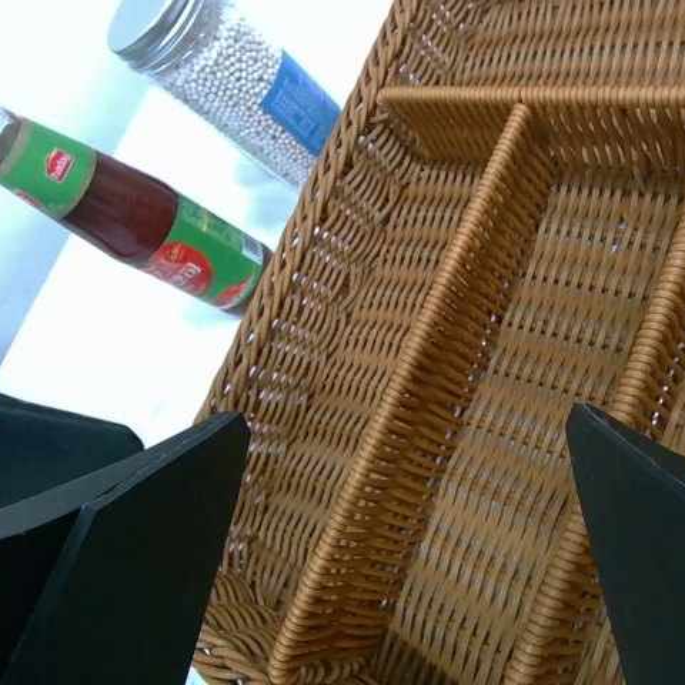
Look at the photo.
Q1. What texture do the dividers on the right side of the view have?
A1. They have a tightly woven, ribbed wicker texture.

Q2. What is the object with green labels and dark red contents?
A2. A bottle of sauce

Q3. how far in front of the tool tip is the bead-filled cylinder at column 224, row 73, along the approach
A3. about 19.7 cm

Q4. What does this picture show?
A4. A brown woven basket with empty compartments lies between dark gripper fingers, with a sauce bottle and a clear jar of small pale beads on the white surface beside it.

